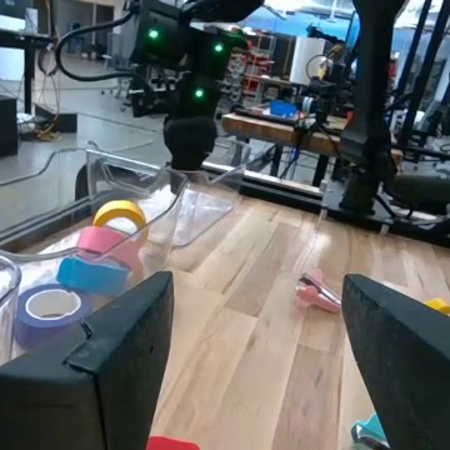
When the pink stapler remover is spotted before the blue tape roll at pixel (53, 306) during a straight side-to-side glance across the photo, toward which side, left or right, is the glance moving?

Left

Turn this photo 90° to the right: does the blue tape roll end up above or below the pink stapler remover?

Above

